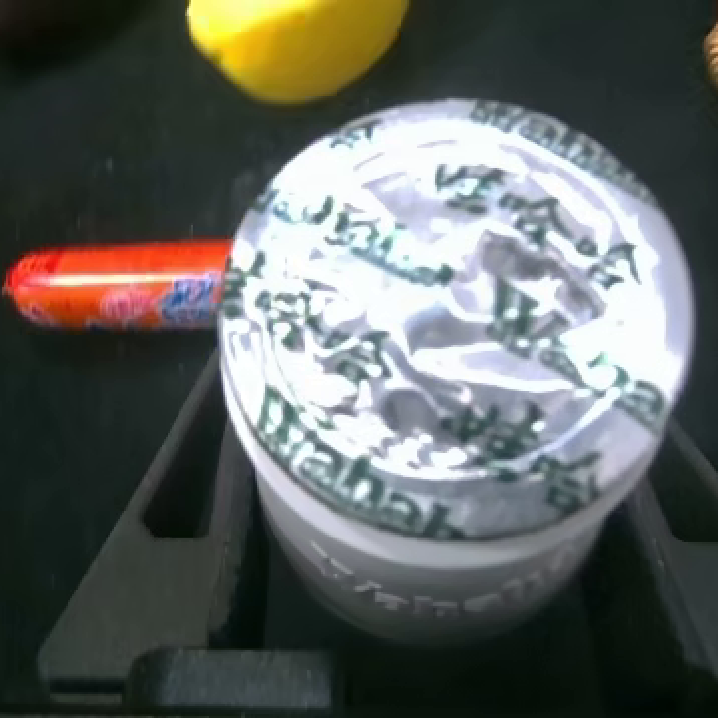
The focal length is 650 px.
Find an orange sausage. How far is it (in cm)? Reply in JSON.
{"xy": [140, 286], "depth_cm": 21.6}
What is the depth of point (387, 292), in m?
0.068
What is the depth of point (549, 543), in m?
0.064
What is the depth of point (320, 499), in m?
0.063
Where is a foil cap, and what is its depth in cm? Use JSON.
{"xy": [455, 322], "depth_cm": 6.7}
